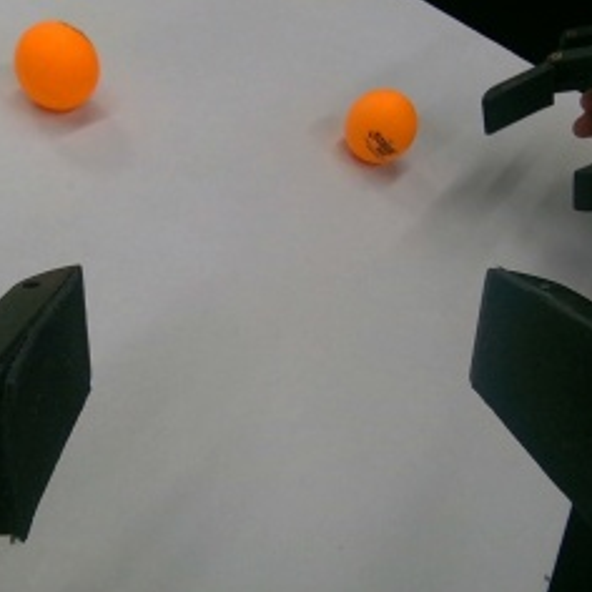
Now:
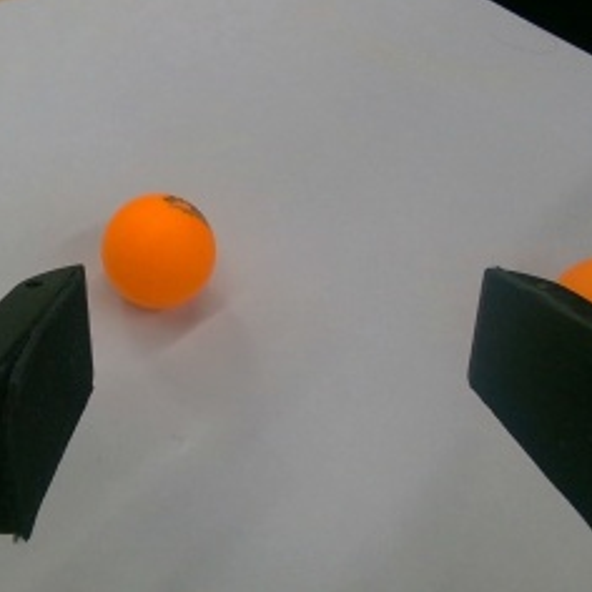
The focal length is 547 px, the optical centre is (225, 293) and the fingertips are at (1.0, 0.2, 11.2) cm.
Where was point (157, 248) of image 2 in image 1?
[57, 61]
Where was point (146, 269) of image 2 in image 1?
[50, 78]
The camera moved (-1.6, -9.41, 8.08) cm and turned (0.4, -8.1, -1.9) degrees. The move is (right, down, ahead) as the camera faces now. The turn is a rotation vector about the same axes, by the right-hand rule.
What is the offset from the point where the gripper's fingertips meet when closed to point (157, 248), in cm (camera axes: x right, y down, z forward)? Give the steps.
Same point in image 1: (57, 61)
Lens distortion: small
Without the rotation = (57, 61) rotated by (-0.4, 8.1, 1.9) degrees = (146, 69)
Parallax in y = 69 - 248 = -179 px
Pixels from centre = 69 - 293 = -224 px
Depth = (focal length × move down - pixels from centre × move ahead) / parallax = (547 × (-9.41) - (-224) × 8.08) / (-179) = (-5147.27 - (-1809.92)) / (-179) = -3337.35 / (-179) = 18.6 cm
Right of the camera = (x - centre x) × depth / focal length = (157 - 225) × 18.6 / 547 = -2.3 cm
Down from the camera = (y - centre y) × depth / focal length = (248 - 293) × 18.6 / 547 = -1.5 cm
Offset = (right, down, depth) - fingertips = (-2.3, -1.5, 18.6) - (1.0, 0.2, 11.2) = (-3.3, -1.7, 7.4) cm
Between the fingers? no
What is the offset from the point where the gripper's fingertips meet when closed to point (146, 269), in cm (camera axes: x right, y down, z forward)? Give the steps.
Same point in image 1: (50, 78)
Lens distortion: small
Without the rotation = (50, 78) rotated by (-0.4, 8.1, 1.9) degrees = (139, 85)
Parallax in y = 85 - 269 = -184 px
Pixels from centre = 85 - 293 = -208 px
Depth = (focal length × move down - pixels from centre × move ahead) / parallax = (547 × (-9.41) - (-208) × 8.08) / (-184) = (-5147.27 - (-1680.64)) / (-184) = -3466.63 / (-184) = 18.8 cm
Right of the camera = (x - centre x) × depth / focal length = (146 - 225) × 18.8 / 547 = -2.7 cm
Down from the camera = (y - centre y) × depth / focal length = (269 - 293) × 18.8 / 547 = -0.8 cm
Offset = (right, down, depth) - fingertips = (-2.7, -0.8, 18.8) - (1.0, 0.2, 11.2) = (-3.7, -1.0, 7.6) cm
Between the fingers? no
